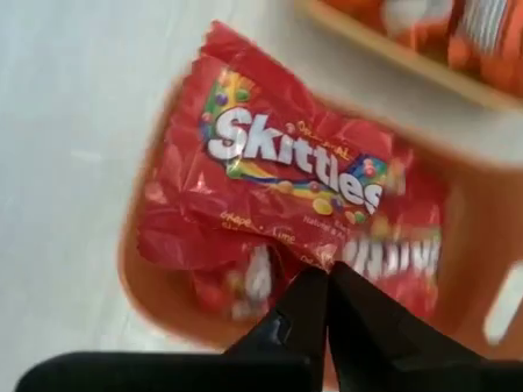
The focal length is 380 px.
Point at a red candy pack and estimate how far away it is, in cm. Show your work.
Location: (273, 166)
Opposite edges: (224, 228), (309, 93)
Size in pixels = √((309 − 224)² + (228 − 93)²) = 160 px
True size ≈ 4.8 cm
Distance = focal length × true size / size in pixels = 380 × 4.8 / 160 = 11.4 cm
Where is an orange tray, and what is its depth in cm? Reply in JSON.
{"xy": [514, 222], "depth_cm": 15.5}
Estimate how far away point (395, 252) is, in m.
0.138
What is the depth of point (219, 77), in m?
0.111
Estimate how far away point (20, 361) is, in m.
0.201
